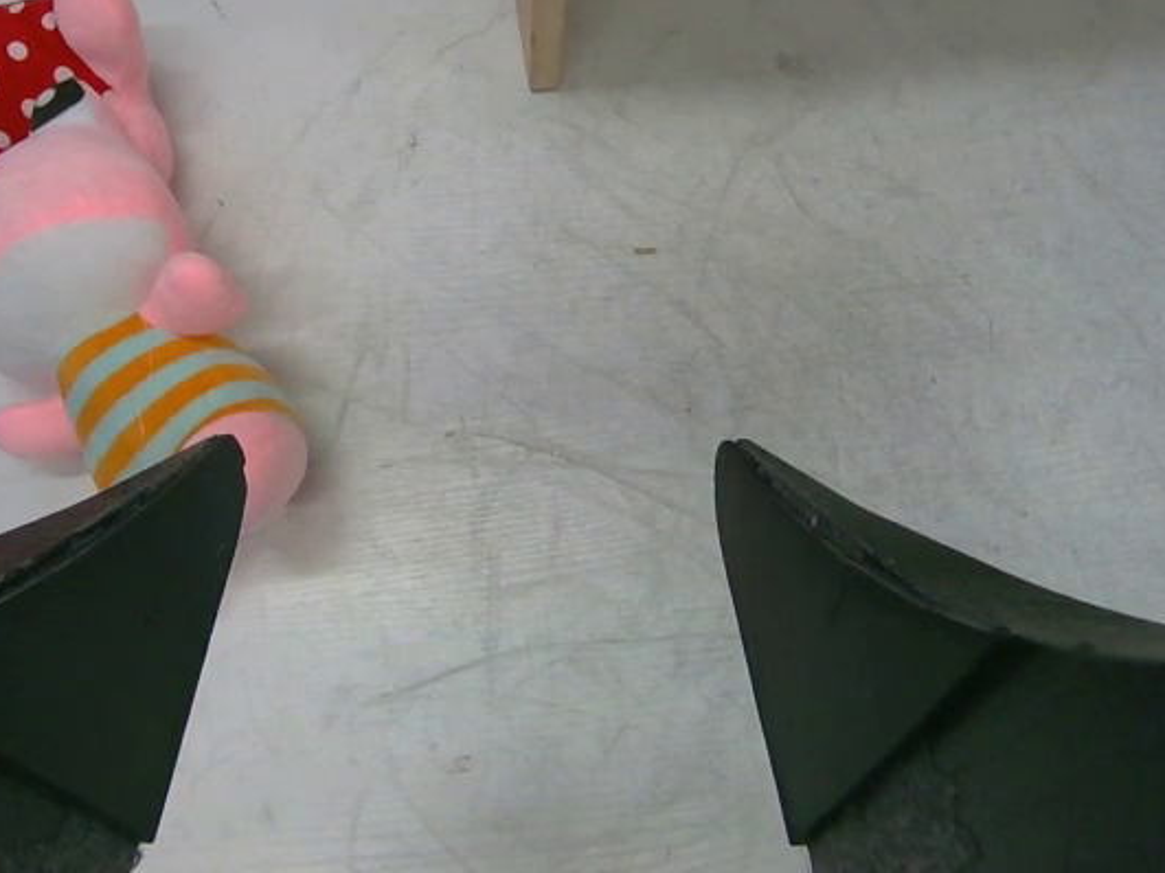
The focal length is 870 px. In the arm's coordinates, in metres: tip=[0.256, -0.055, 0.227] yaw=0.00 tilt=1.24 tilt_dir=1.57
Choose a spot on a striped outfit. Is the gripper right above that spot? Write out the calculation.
Striped outfit: at (143, 389)
Where the gripper would land: (504, 579)
Error right in the image ≈ -0.126 m
Error up in the image ≈ 0.057 m
Image right, in the arm's axes = (cos(yaw), sin(yaw)) = (cos(0.00), sin(0.00)) = (1.000, 0.000)
Image up, in the arm's axes = (-sin(yaw), cos(yaw)) = (0.000, 1.000)
Move = error right × image right + error up × image up = -0.126 × (1.000, 0.000) + 0.057 × (0.000, 1.000) = (-0.126, 0.057) m
New position = tip + move = (0.256, -0.055) + (-0.126, 0.057) = (0.130, 0.002) m
Length of the move = √((-0.126)² + 0.057²) = 0.138 m
Lined up (within 0.02 m)? 0.138 ≥ 0.02, so no
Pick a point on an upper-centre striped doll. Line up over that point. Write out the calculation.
Upper-centre striped doll: at (84, 292)
Where the gripper would land: (504, 579)
Error right in the image ≈ -0.149 m
Error up in the image ≈ 0.089 m
Image right, in the arm's axes = (cos(yaw), sin(yaw)) = (cos(0.00), sin(0.00)) = (1.000, 0.000)
Image up, in the arm's axes = (-sin(yaw), cos(yaw)) = (0.000, 1.000)
Move = error right × image right + error up × image up = -0.149 × (1.000, 0.000) + 0.089 × (0.000, 1.000) = (-0.149, 0.089) m
New position = tip + move = (0.256, -0.055) + (-0.149, 0.089) = (0.107, 0.034) m
Length of the move = √((-0.149)² + 0.089²) = 0.174 m
Lined up to begin with (within 0.02 m)? 0.174 ≥ 0.02, so no
